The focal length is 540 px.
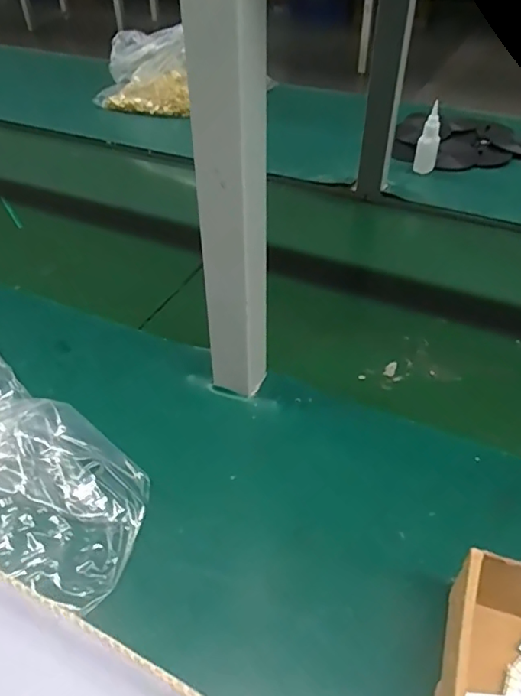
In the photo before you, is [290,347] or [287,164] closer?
[290,347]

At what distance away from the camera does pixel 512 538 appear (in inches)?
15.80

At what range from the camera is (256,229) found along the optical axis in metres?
0.400

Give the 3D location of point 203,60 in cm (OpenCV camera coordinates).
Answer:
(-3.4, -17.2, 32.4)

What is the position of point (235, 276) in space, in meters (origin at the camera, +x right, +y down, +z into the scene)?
(-0.019, -0.054, 0.411)

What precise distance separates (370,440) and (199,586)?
0.185m

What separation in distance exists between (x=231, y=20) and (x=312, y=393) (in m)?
0.314

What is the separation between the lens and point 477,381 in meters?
0.533

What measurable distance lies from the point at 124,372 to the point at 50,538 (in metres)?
0.184

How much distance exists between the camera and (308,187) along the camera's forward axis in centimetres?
81.3

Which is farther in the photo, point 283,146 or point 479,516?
point 283,146

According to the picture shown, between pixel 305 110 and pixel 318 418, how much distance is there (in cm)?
89.1

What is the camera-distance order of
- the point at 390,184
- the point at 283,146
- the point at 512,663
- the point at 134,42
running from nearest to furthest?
1. the point at 512,663
2. the point at 390,184
3. the point at 134,42
4. the point at 283,146

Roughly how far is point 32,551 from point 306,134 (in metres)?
1.054

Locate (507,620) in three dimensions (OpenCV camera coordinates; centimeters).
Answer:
(16.0, 17.7, 35.1)

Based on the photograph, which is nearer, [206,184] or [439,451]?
[206,184]

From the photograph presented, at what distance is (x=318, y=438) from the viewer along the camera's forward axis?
0.470 meters

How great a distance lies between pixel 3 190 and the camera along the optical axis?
34.26 inches

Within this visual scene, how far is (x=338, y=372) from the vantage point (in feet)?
1.757

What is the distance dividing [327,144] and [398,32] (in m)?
0.584

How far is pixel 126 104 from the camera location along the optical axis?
1.023 m

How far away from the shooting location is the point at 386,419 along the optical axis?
49.0 cm

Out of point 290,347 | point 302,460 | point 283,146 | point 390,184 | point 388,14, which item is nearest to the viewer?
point 302,460
